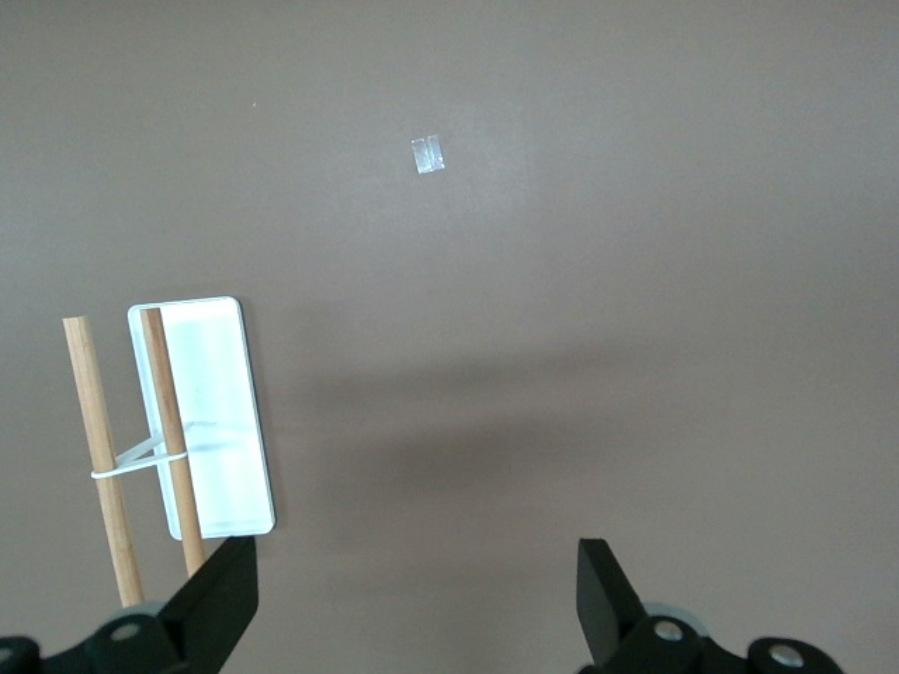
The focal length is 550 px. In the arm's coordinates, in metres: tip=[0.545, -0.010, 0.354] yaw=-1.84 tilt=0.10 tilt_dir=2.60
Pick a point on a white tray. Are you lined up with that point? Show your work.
White tray: at (212, 420)
Spot straight below the gripper: (453, 337)
Offset right in the image ~ -0.237 m
Offset up in the image ~ -0.077 m
Image right, in the arm's axes = (cos(yaw), sin(yaw)) = (cos(-1.84), sin(-1.84)) = (-0.266, -0.964)
Image up, in the arm's axes = (-sin(yaw), cos(yaw)) = (0.964, -0.266)
Move = offset right * image right + offset up * image up = -0.237 * (-0.266, -0.964) + (-0.077) * (0.964, -0.266) = (-0.011, 0.249) m
Goal = tip + move = (0.545, -0.010) + (-0.011, 0.249) = (0.534, 0.239) m
Distance to move = sqrt((-0.011)**2 + 0.249**2) = 0.249 m
Lined up (within 0.02 m)? 0.249 >= 0.02, so no
